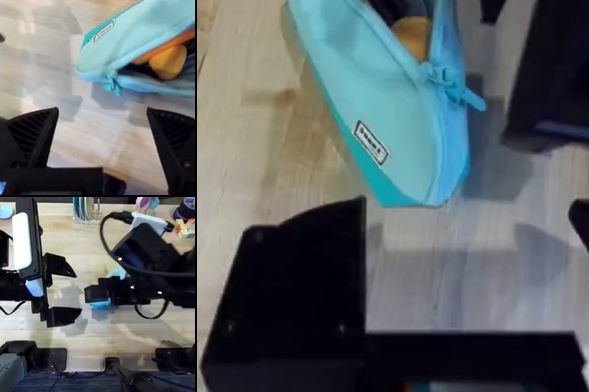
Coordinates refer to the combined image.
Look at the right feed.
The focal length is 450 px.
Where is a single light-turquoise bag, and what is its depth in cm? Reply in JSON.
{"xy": [377, 95], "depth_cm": 29.6}
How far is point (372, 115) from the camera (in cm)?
30.5
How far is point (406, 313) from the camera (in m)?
0.323
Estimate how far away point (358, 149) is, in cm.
33.1
